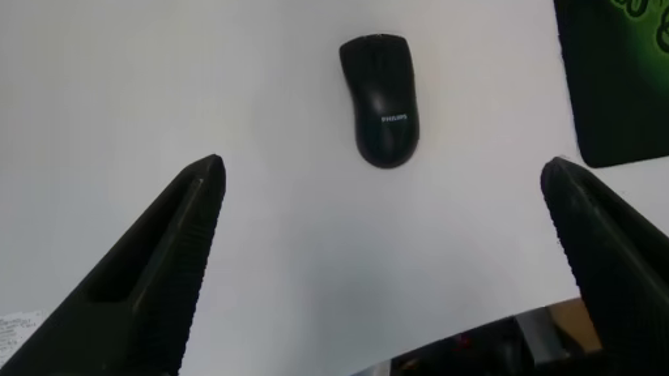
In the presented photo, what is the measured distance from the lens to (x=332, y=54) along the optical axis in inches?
14.28

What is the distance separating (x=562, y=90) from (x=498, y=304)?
0.209m

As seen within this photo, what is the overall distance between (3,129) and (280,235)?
22.7 cm

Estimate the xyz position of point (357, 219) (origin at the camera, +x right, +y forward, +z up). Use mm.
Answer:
(20, 359, -27)

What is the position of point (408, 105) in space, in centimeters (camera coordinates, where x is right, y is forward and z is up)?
(5.9, 33.4, 6.6)

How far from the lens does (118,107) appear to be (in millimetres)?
340

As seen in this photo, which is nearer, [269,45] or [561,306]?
[269,45]

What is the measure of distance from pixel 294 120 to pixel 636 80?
33.5cm

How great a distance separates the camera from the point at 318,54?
361mm

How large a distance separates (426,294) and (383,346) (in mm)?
57

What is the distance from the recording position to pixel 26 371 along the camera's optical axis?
63mm

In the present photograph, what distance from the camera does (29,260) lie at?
12.85 inches

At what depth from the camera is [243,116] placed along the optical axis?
351mm

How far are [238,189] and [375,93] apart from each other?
0.445 feet

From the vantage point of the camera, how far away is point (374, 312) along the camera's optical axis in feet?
1.170

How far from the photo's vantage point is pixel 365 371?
353 millimetres

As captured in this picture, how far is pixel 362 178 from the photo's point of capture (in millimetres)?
361

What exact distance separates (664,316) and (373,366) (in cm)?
31.2

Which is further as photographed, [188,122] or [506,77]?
[506,77]

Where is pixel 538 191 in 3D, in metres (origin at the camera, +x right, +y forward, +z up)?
(0.188, 0.381, -0.003)
